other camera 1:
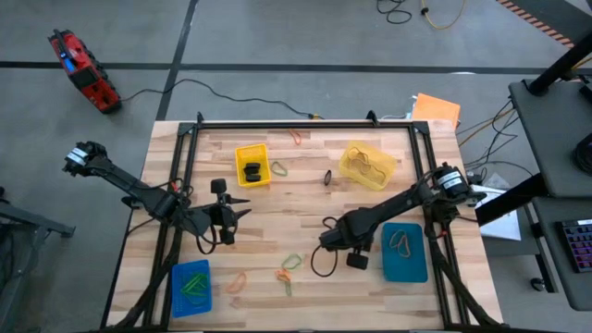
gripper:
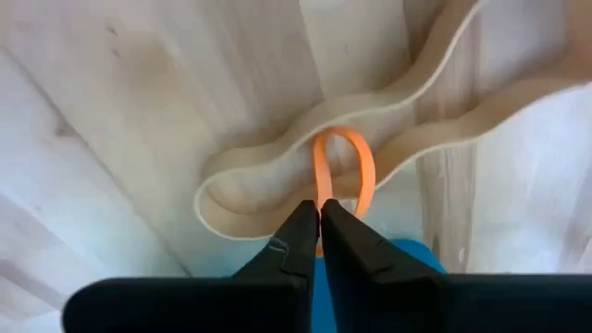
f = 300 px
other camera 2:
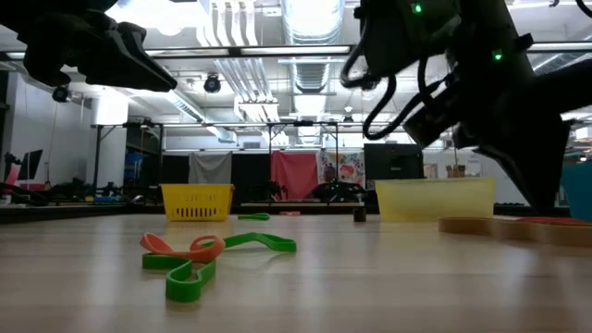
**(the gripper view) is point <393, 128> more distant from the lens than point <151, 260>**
no

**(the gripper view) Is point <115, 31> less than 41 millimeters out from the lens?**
no

